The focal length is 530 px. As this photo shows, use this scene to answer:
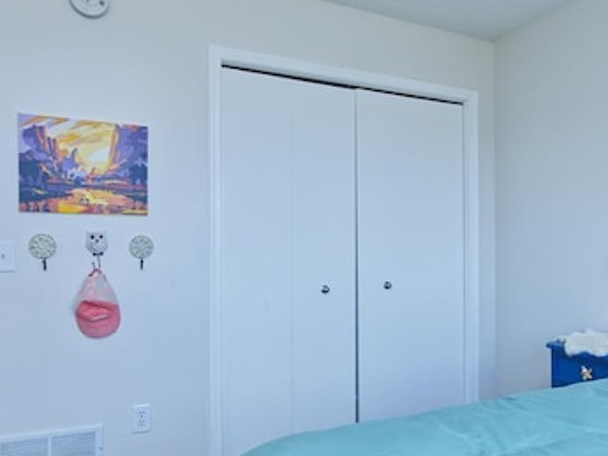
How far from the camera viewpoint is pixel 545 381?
109 inches

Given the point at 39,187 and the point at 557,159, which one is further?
the point at 557,159

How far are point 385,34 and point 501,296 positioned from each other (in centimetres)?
168

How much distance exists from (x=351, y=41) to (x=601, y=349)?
6.52 ft

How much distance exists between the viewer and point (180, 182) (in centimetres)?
252

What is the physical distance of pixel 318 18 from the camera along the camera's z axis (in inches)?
112

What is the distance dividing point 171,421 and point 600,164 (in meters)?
2.40

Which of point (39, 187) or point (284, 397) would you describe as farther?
point (284, 397)

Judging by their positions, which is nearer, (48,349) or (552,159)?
(48,349)

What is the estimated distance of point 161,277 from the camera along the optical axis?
2.46 metres

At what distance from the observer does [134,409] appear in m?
2.39

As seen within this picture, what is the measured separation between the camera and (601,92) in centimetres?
252

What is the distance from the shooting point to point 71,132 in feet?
7.71

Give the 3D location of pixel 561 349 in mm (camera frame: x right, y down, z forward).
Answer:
(1178, 556, 2282)

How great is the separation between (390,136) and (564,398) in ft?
6.49

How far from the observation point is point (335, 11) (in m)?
2.87

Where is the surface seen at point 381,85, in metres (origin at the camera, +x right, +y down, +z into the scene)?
(0.45, -0.80, 2.99)

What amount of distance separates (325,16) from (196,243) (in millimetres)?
1385

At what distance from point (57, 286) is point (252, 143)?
1113 millimetres

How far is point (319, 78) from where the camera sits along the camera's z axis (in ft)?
9.42

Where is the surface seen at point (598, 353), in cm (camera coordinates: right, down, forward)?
(122, 52, 206)
